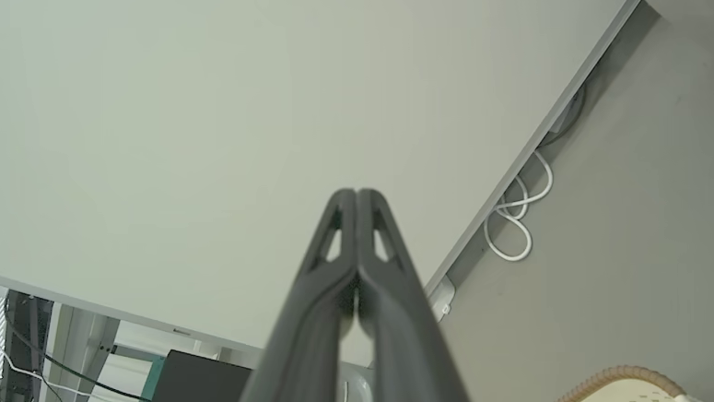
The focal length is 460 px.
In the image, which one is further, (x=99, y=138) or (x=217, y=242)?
(x=217, y=242)

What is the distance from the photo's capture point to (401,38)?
25.65 inches

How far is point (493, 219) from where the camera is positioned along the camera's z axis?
0.917m

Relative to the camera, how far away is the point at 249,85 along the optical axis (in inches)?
26.52

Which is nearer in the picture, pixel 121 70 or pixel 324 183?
pixel 121 70

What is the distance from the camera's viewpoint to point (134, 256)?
32.84 inches

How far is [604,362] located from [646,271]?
0.130 m

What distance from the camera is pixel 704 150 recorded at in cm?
54.7

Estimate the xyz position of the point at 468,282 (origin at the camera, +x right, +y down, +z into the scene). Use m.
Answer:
(0.228, 0.167, 0.932)

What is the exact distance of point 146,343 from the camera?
2.205 m

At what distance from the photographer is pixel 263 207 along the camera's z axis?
79.5 cm

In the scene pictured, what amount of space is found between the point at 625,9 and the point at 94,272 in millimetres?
1010

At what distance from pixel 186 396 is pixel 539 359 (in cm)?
178.3

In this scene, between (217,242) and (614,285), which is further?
(217,242)

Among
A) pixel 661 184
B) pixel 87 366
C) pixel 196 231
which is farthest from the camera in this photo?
pixel 87 366

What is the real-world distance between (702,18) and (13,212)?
3.160 ft

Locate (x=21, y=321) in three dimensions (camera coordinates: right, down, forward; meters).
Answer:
(-0.777, 0.279, 1.040)

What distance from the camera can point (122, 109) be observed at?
68.2 cm

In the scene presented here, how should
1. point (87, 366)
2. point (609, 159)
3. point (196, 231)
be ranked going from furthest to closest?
point (87, 366), point (196, 231), point (609, 159)

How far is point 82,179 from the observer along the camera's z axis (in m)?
0.740

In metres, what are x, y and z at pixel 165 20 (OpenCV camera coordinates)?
(-0.268, -0.252, 0.616)

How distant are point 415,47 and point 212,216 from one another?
0.449 metres

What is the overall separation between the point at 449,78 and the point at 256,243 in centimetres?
44.9
